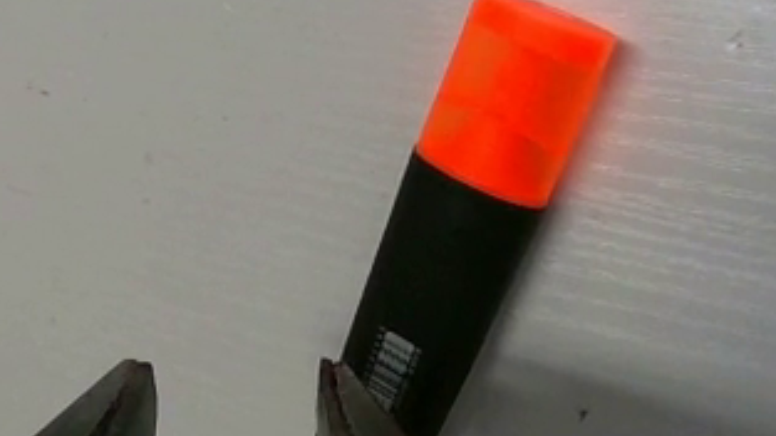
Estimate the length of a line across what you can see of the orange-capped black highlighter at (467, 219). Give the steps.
Real span ≈ 2.7 cm
Endpoints: (397, 191), (530, 245)
Span in the image = √((530 − 397)² + (245 − 191)²) = 144 px
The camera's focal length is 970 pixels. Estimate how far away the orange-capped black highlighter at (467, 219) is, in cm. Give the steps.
Depth = focal length × real span ÷ span in the image = 970 × 2.7 ÷ 144 = 18.2 cm
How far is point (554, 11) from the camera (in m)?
0.174
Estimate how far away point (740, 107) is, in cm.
16.3
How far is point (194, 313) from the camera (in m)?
0.238
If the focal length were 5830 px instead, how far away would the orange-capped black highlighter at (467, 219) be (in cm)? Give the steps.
Depth = focal length × real span ÷ span in the image = 5830 × 2.7 ÷ 144 = 109.3 cm
